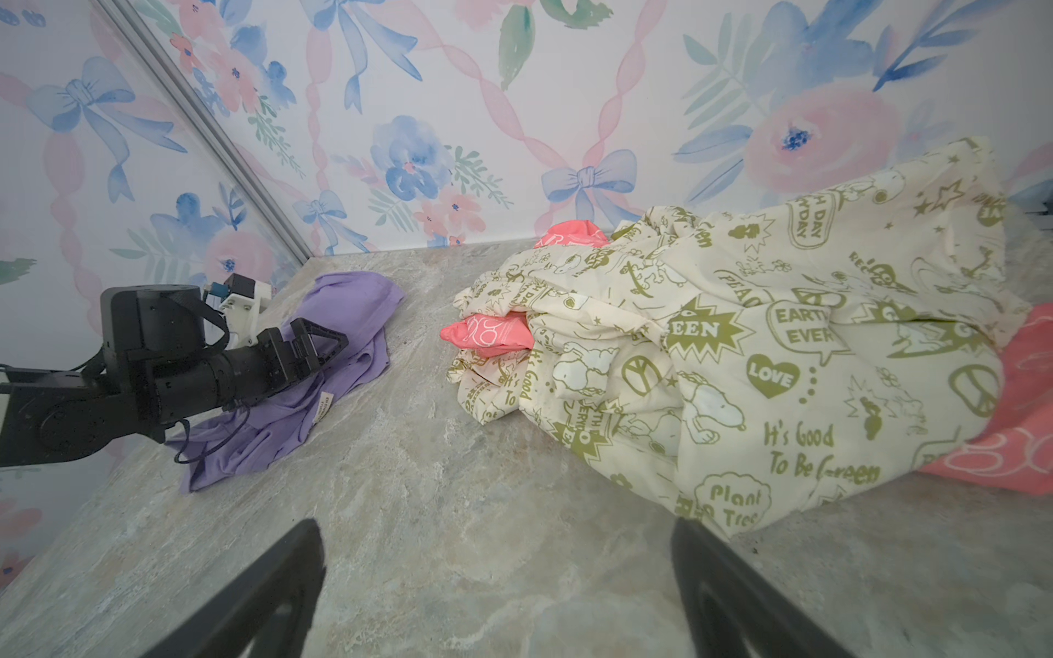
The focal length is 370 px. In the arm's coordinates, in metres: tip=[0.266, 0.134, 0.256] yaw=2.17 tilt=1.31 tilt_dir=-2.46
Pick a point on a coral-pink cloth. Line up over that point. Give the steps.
Coral-pink cloth: pixel (488, 334)
Spot straight below the gripper: below the picture
Error right in the picture ≈ -0.058 m
Error up in the picture ≈ 0.250 m
Picture right, in the arm's axes = (cos(yaw), sin(yaw)) = (cos(2.17), sin(2.17)) = (-0.564, 0.826)
Picture up, in the arm's axes = (-sin(yaw), cos(yaw)) = (-0.826, -0.564)
Move = error right × picture right + error up × picture up = -0.058 × (-0.564, 0.826) + 0.250 × (-0.826, -0.564) = (-0.174, -0.189) m
Target = tip + move = (0.266, 0.134) + (-0.174, -0.189) = (0.092, -0.055) m
Length of the move = √((-0.174)² + (-0.189)²) = 0.257 m
Lined up before moving (within 0.02 m)? 0.257 ≥ 0.02, so no
